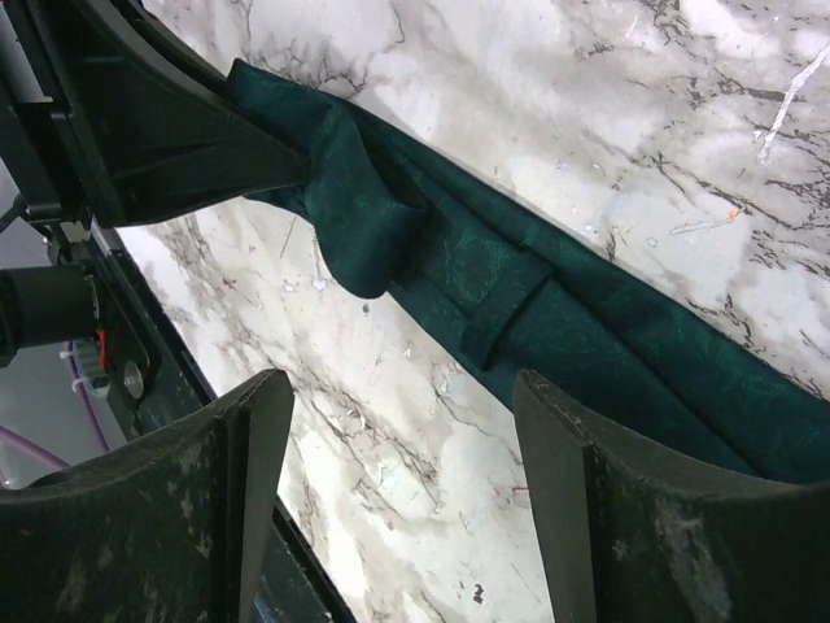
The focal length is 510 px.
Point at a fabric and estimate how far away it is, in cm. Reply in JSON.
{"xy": [410, 227], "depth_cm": 19.1}
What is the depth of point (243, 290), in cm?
30.4
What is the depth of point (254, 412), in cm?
11.7
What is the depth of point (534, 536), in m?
0.204
